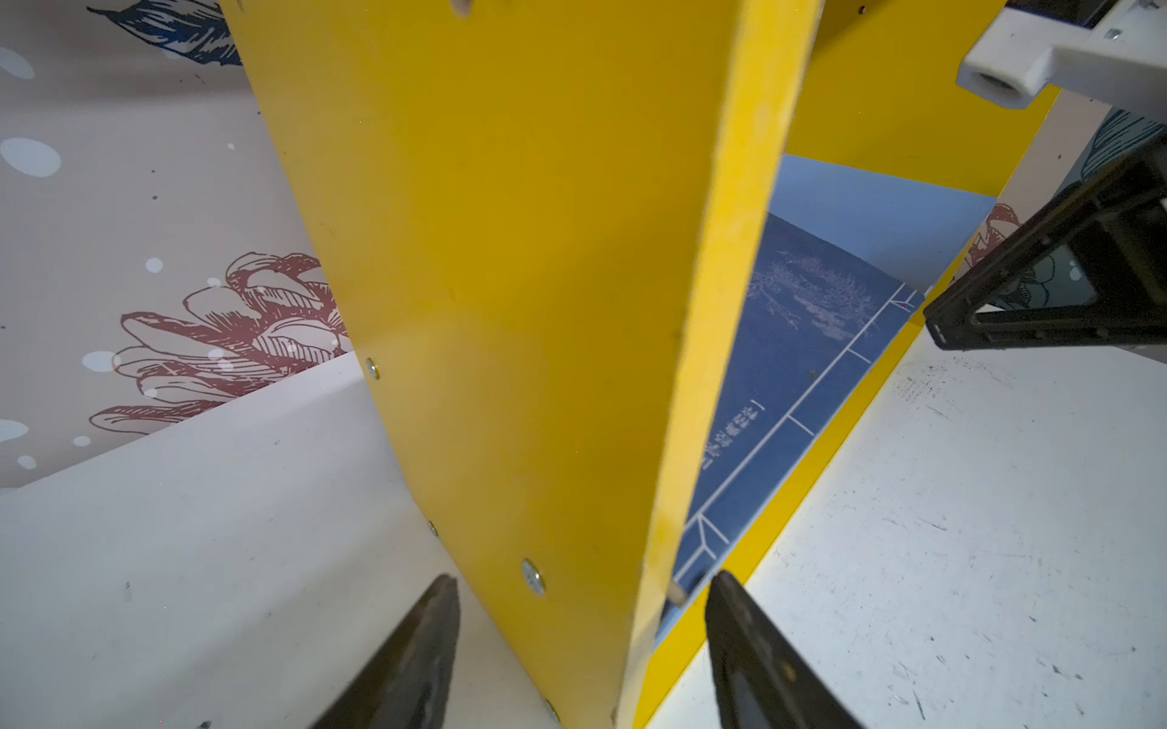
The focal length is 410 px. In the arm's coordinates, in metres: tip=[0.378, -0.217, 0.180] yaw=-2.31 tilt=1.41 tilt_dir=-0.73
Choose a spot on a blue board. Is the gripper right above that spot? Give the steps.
Blue board: at (828, 310)
Going straight down, the gripper lands at: (577, 592)
Error right in the picture ≈ 0.111 m
Error up in the picture ≈ 0.110 m
Picture right, in the arm's axes = (cos(yaw), sin(yaw)) = (cos(-2.31), sin(-2.31)) = (-0.674, -0.739)
Picture up, in the arm's axes = (-sin(yaw), cos(yaw)) = (0.739, -0.674)
Move = error right * picture right + error up * picture up = 0.111 * (-0.674, -0.739) + 0.110 * (0.739, -0.674) = (0.006, -0.156) m
Target = tip + move = (0.378, -0.217) + (0.006, -0.156) = (0.384, -0.373) m
Length of the move = sqrt(0.006^2 + (-0.156)^2) = 0.156 m
Lined up (within 0.02 m)? 0.156 >= 0.02, so no
